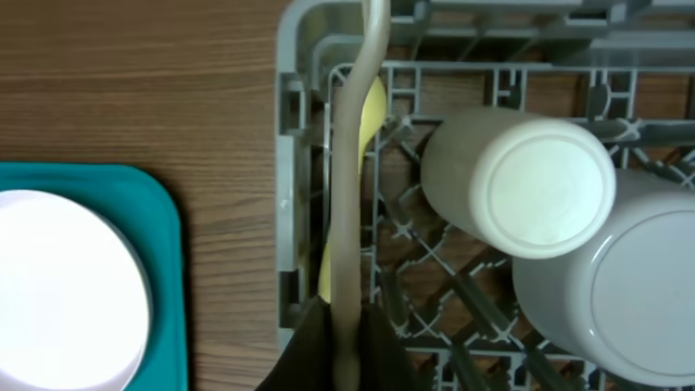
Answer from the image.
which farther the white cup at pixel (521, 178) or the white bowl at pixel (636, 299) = white bowl
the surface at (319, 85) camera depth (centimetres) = 21.3
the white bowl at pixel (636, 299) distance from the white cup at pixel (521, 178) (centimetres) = 9.5
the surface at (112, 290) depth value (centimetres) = 28.0
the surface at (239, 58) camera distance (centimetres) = 26.7
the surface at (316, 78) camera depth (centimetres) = 20.5
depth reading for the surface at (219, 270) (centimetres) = 28.2
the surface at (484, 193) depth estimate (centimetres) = 14.0
